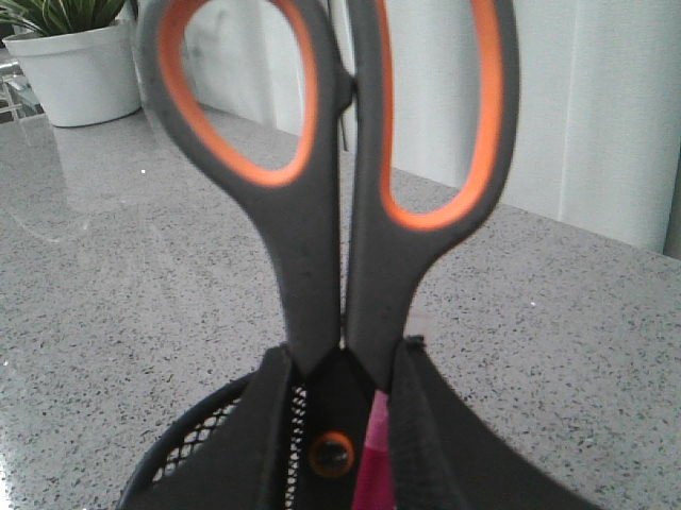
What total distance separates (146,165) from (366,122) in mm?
595

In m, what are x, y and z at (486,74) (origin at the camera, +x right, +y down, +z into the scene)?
(0.025, -0.030, 0.094)

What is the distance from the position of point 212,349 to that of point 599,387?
0.691ft

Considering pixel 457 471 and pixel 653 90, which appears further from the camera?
pixel 653 90

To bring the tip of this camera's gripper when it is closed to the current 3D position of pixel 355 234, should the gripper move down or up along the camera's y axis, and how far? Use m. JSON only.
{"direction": "up", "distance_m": 0.034}

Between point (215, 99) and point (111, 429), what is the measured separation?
2.096 feet

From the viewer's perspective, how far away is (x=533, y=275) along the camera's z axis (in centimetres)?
34.7

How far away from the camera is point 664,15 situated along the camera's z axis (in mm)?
304

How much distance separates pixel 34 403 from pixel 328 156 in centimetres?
27.3

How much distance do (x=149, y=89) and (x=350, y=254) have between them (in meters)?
0.045

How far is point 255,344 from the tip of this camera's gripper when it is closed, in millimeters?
203

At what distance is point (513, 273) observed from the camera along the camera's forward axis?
0.350 metres

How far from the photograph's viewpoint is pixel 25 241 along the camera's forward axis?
469 mm

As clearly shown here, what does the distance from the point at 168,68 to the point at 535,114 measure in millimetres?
370

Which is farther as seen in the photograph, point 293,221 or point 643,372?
point 643,372

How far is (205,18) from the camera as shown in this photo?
28.62 inches

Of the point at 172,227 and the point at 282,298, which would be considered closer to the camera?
the point at 282,298

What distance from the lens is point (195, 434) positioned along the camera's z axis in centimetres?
14.1

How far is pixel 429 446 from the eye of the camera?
78mm

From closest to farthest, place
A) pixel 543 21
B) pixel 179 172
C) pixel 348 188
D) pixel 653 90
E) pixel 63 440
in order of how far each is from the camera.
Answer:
1. pixel 63 440
2. pixel 653 90
3. pixel 543 21
4. pixel 348 188
5. pixel 179 172

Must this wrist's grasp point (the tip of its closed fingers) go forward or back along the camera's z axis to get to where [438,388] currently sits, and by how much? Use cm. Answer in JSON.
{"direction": "back", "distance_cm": 2.6}

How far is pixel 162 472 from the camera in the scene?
0.129m

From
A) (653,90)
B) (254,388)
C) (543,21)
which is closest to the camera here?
(254,388)

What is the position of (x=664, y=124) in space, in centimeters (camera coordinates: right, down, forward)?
(20.2, -7.6, 33.3)

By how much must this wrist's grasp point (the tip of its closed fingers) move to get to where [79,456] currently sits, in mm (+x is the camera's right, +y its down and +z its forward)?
(-127, 69, 133)

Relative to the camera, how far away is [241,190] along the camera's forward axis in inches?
3.60

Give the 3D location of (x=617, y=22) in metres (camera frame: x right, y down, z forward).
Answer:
(0.164, -0.133, 0.316)
